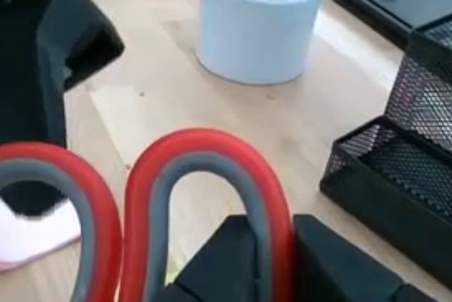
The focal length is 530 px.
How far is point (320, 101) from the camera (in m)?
0.43
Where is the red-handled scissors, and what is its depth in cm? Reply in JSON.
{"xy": [122, 259], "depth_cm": 9.8}
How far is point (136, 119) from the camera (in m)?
0.38
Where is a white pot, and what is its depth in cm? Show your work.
Position in the image: (254, 37)
Edge pixels: (200, 15), (312, 30)
Size in the image = sqrt((312 - 200)^2 + (30 - 15)^2) = 113 px
Actual size: about 9.0 cm
Distance = focal length * actual size / size in the image = 530 * 9.0 / 113 = 42.2 cm
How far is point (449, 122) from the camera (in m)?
0.32
